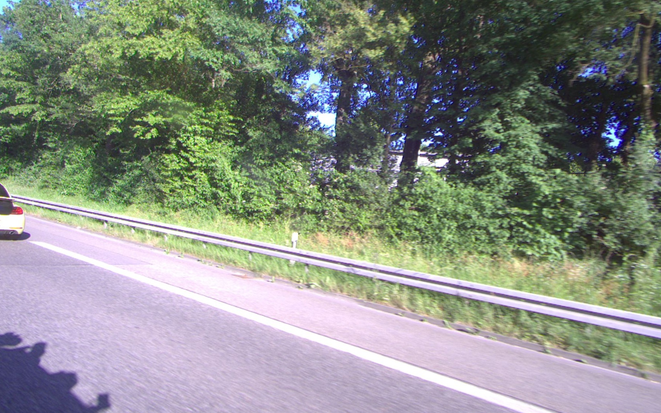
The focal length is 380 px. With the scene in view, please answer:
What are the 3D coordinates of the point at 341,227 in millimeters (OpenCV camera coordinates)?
(395, 740, 13628)

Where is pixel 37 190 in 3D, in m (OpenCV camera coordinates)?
(-19.70, -0.99, 26.47)

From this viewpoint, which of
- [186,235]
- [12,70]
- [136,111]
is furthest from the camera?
[12,70]

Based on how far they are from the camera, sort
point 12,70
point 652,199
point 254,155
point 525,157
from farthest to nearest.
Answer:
point 12,70 > point 254,155 > point 525,157 > point 652,199

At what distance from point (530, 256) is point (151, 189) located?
1770 centimetres

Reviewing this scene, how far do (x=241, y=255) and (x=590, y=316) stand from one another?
8.21 meters

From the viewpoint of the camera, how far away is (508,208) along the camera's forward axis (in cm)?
1038

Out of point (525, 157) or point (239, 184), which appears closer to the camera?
point (525, 157)

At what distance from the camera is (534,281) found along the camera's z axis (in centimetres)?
903

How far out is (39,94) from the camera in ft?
80.0

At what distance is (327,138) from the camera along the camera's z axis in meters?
14.4

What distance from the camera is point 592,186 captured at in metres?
9.22

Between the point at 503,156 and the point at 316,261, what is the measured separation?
686 cm

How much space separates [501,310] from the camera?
6.82 m

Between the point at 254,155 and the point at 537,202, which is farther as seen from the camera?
the point at 254,155

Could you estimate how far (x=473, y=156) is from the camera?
13404mm

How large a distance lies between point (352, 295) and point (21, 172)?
104ft

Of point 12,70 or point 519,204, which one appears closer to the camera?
point 519,204

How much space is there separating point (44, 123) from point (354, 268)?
86.2ft

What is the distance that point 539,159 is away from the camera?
10913 millimetres

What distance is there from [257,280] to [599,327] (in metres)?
7.18

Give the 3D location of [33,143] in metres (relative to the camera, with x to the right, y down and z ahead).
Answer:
(-22.85, -4.66, 30.50)

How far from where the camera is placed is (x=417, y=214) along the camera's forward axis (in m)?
11.7
